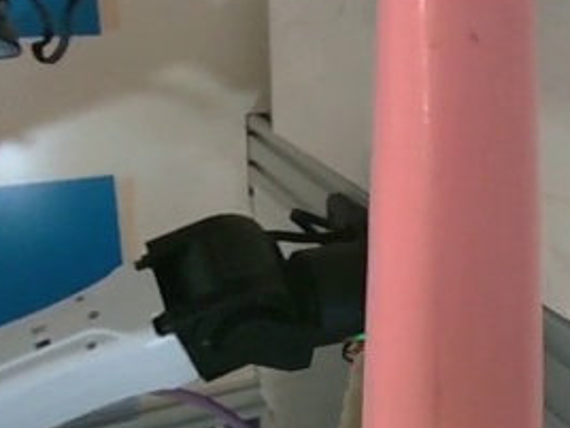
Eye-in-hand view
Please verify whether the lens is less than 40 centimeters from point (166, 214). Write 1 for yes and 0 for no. 0
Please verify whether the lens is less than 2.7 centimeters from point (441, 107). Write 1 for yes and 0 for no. 0
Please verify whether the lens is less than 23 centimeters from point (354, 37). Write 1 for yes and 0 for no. 0
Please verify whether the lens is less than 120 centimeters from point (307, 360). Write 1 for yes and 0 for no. 1
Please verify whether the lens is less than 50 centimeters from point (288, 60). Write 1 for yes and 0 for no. 0
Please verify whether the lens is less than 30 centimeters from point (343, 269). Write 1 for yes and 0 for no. 0
